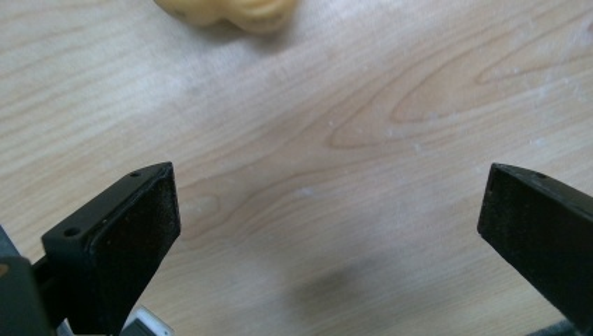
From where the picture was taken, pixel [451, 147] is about 13.2 centimetres away.
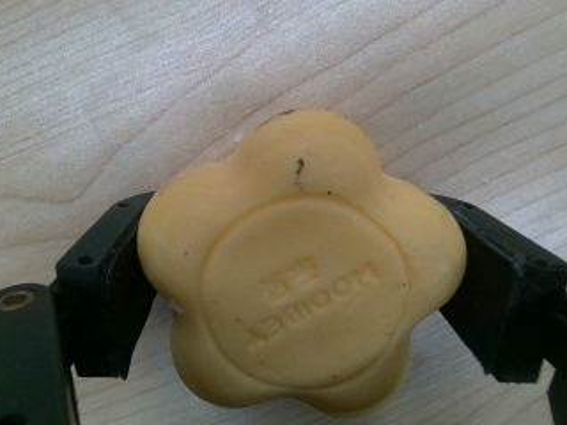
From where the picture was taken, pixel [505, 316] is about 7.2 centimetres away.
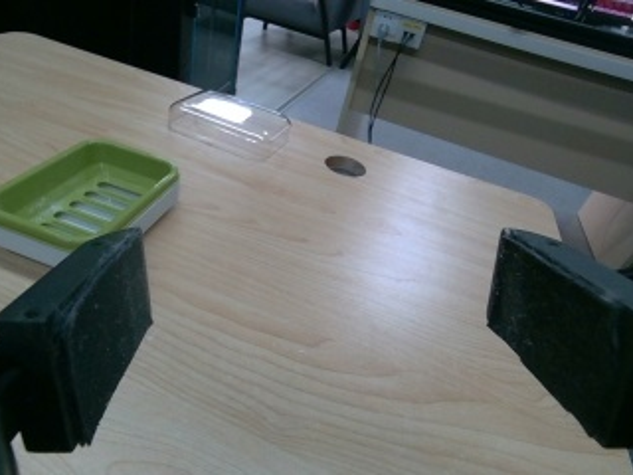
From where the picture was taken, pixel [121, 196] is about 35.5 centimetres away.
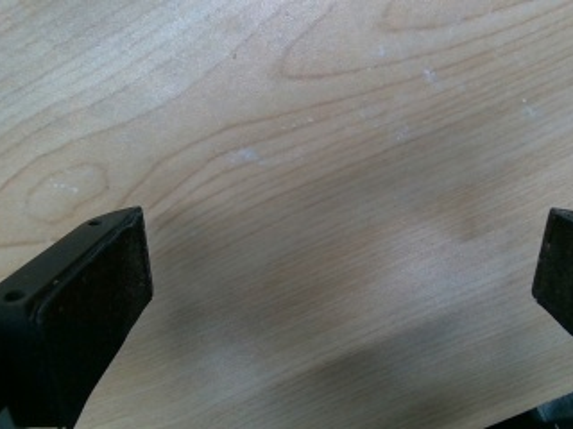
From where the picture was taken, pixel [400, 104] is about 10.1 centimetres away.
